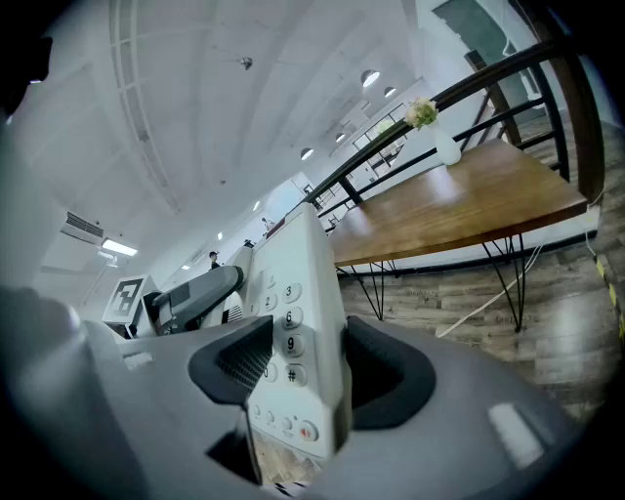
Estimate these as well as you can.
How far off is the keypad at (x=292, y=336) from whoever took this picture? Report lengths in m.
0.090 m
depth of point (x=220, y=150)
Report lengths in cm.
387.3 cm
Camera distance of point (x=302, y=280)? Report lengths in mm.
103 mm
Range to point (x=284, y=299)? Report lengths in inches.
4.2 in
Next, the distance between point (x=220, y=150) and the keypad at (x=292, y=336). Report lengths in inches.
229.3 in
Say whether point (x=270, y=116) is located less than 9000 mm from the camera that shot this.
Yep
